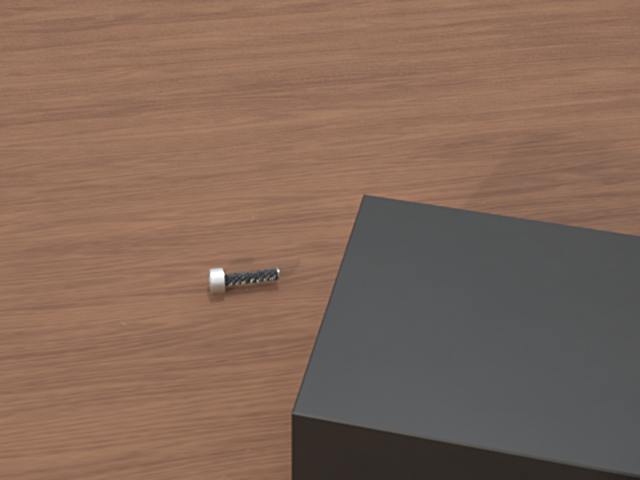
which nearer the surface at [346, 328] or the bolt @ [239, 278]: the surface at [346, 328]
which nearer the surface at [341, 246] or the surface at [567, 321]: the surface at [567, 321]
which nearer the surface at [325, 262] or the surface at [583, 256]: the surface at [583, 256]
